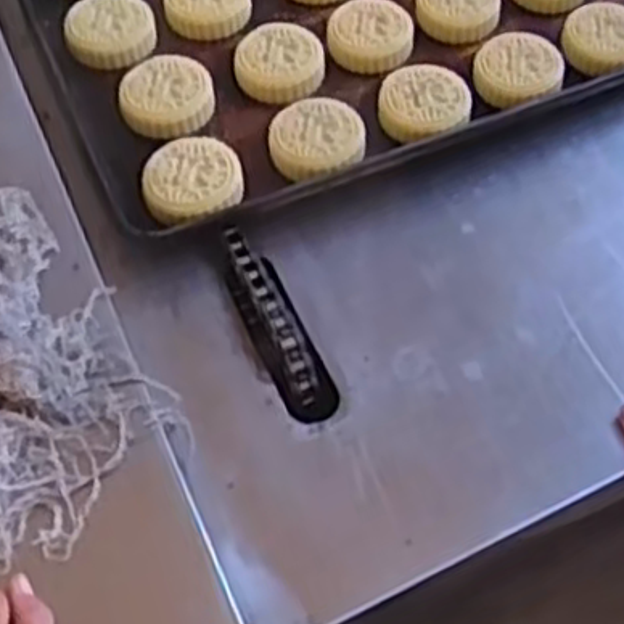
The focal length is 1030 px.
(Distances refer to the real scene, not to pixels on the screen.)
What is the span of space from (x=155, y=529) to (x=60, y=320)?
0.143 m

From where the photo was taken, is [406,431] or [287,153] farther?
[287,153]

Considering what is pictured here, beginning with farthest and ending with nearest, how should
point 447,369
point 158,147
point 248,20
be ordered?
point 248,20 → point 158,147 → point 447,369

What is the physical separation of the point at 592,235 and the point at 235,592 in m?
0.356

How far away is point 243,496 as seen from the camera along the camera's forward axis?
654 millimetres

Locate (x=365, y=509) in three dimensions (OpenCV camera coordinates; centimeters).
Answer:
(3.4, 12.0, 64.6)

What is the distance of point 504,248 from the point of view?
0.750m

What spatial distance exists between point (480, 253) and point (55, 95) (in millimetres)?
361

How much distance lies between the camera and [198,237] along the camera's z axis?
2.480 feet

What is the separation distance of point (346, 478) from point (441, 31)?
0.399 metres

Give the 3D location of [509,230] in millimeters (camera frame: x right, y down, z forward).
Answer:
(148, -60, 757)

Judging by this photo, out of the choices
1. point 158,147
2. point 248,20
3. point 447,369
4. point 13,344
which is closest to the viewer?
point 13,344

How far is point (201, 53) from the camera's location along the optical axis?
0.850 metres

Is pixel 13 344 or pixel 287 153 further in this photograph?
pixel 287 153

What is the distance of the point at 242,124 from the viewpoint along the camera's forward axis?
0.803m

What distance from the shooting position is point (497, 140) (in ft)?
2.633

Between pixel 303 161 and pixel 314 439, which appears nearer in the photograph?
pixel 314 439

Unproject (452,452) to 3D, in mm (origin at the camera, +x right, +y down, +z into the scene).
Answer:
(91, 89, 664)

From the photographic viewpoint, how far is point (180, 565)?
580mm

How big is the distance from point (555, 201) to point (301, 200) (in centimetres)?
19.5

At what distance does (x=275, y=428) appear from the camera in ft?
2.225

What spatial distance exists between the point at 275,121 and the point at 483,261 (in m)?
0.190

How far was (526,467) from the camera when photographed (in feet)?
2.149
